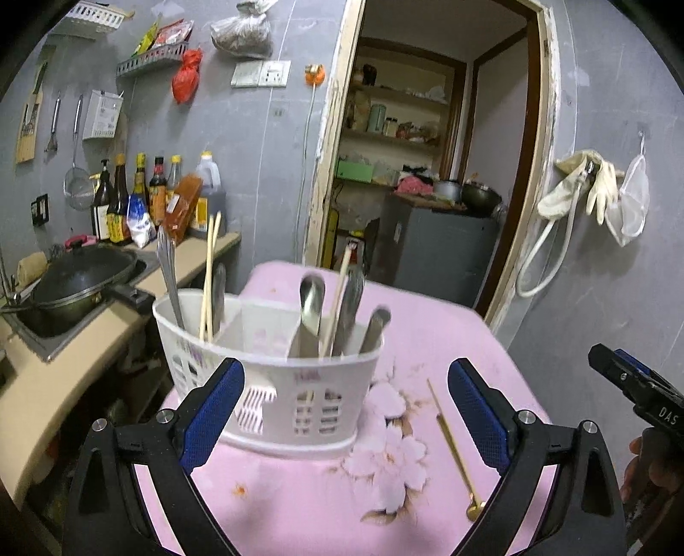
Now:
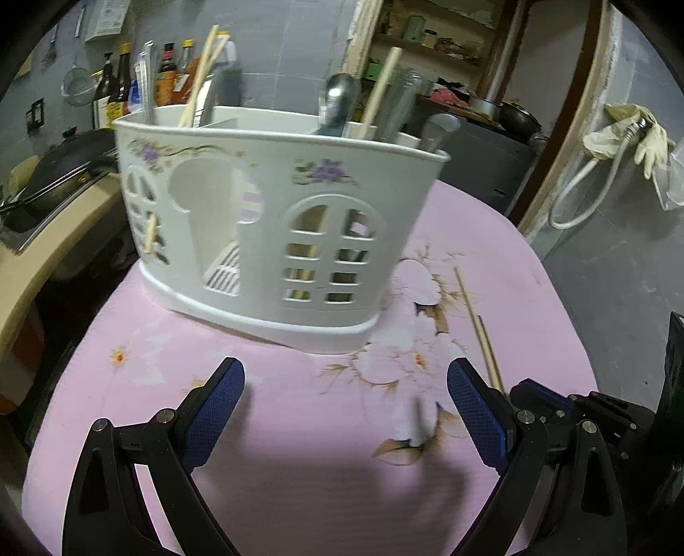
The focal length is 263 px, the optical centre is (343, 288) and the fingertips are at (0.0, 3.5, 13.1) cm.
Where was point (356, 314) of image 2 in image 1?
[340, 437]
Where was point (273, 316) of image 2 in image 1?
[285, 442]
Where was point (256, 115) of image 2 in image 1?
[255, 307]
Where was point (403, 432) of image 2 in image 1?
[381, 505]
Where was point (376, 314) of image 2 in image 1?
[355, 432]
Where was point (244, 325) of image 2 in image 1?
[266, 449]
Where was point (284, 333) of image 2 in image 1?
[294, 452]
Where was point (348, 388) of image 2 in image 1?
[340, 481]
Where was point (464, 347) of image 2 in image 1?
[426, 443]
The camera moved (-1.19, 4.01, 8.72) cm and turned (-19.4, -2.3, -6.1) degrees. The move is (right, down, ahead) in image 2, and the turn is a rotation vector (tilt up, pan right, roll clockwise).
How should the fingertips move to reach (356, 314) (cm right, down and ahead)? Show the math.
In image 1: (340, 437)
Lens distortion: too large to triangulate
Depth by eye ≈ 15.3 cm
Right of the camera = (x - centre x) × depth / focal length = (356 - 343) × 15.3 / 263 = 0.8 cm
Down from the camera = (y - centre y) × depth / focal length = (314 - 288) × 15.3 / 263 = 1.5 cm
From the fingertips = (right, down, depth) - fingertips = (0.8, 1.5, 15.3) - (0.0, 3.5, 13.1) = (0.8, -2.0, 2.2) cm
Would the fingertips close on that exact spot? no
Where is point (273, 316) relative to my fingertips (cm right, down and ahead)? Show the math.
In image 1: (285, 442)
Lens distortion: too large to triangulate
Depth by eye ≈ 14.4 cm
Right of the camera = (x - centre x) × depth / focal length = (273 - 343) × 14.4 / 263 = -3.8 cm
Down from the camera = (y - centre y) × depth / focal length = (316 - 288) × 14.4 / 263 = 1.5 cm
From the fingertips = (right, down, depth) - fingertips = (-3.8, 1.5, 14.4) - (0.0, 3.5, 13.1) = (-3.8, -2.0, 1.3) cm
Would the fingertips close on that exact spot? no
